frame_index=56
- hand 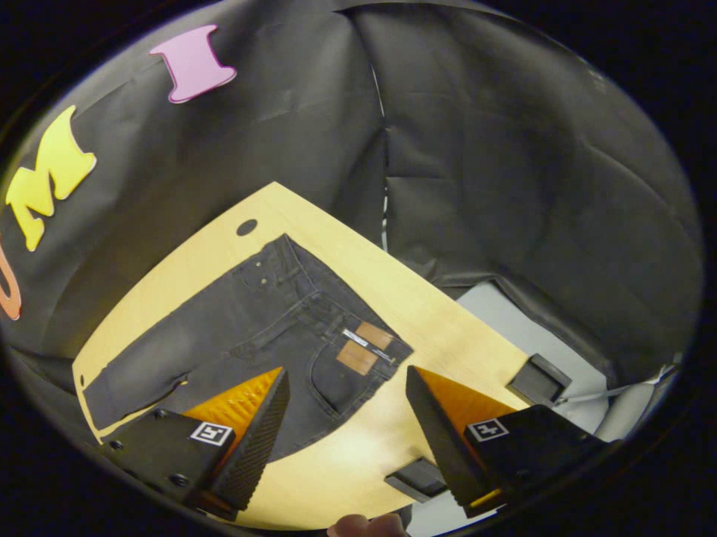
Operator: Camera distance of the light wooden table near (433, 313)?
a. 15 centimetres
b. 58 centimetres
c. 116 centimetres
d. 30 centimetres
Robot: d
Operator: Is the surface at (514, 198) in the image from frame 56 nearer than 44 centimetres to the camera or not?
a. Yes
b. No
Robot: b
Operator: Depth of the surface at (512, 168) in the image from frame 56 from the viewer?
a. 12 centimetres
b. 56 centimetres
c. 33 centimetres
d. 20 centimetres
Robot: b
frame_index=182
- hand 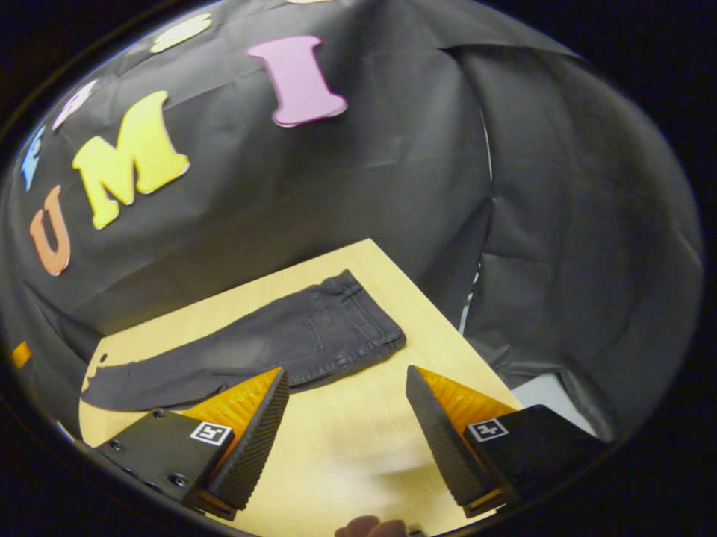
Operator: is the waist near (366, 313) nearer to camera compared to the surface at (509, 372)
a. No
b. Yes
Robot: b
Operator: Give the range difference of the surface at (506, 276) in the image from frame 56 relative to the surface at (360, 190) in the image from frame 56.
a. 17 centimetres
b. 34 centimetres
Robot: a
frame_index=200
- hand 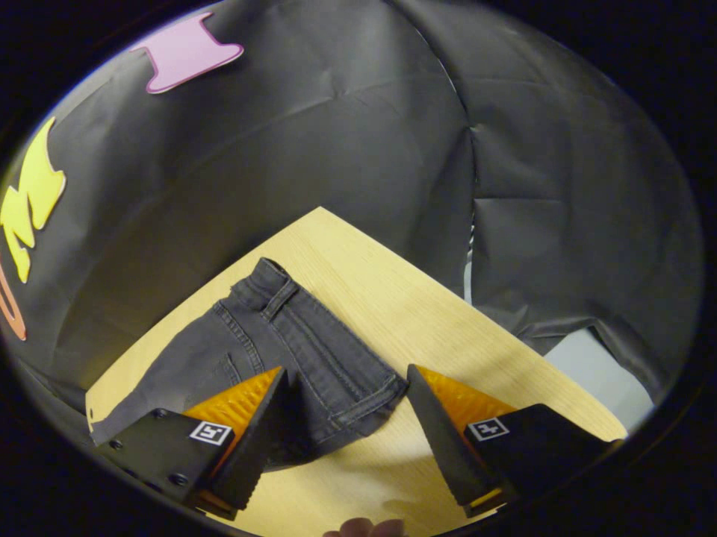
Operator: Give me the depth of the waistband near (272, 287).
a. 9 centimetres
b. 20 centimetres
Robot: b
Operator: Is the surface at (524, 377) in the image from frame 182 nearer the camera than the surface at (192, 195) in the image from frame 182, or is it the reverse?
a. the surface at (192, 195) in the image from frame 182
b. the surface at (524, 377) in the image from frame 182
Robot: a
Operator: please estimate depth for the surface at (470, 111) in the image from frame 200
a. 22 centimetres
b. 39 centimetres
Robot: b
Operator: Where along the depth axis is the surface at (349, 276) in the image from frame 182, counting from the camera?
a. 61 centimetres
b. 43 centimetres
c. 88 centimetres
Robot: b
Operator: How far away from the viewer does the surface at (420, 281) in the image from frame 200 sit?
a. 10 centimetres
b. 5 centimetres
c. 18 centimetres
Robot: c
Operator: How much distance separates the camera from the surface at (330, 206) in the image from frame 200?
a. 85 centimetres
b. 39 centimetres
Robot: b
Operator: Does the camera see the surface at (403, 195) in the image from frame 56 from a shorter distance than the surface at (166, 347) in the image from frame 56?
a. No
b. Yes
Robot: a
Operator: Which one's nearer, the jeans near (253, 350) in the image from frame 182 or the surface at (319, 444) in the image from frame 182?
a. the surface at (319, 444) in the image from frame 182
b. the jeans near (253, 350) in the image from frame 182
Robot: a
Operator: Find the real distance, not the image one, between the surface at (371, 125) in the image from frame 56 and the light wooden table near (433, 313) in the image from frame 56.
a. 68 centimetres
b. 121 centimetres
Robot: a
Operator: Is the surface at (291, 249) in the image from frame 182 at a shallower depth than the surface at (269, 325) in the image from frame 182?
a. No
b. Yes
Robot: a
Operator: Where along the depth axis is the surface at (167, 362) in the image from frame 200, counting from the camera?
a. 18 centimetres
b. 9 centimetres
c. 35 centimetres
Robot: a
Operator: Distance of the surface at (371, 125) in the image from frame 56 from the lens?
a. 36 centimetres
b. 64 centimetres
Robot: b
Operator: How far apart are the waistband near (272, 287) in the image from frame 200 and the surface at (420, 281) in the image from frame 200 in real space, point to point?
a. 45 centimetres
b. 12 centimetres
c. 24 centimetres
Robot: b
